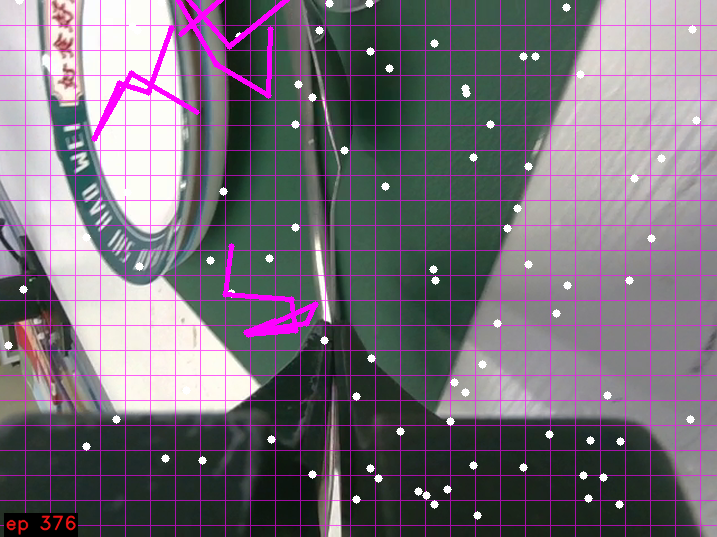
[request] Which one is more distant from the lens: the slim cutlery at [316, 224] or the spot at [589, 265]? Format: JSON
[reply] {"estimate": "slim cutlery at [316, 224]"}
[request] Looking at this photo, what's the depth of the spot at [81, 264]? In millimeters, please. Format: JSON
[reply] {"estimate_mm": 471}
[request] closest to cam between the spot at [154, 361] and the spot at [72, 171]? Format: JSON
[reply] {"estimate": "spot at [72, 171]"}
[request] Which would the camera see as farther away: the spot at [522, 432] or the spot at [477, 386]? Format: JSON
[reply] {"estimate": "spot at [477, 386]"}
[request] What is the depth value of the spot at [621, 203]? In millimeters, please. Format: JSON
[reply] {"estimate_mm": 112}
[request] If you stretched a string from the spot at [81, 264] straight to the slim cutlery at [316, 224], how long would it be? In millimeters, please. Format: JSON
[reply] {"estimate_mm": 392}
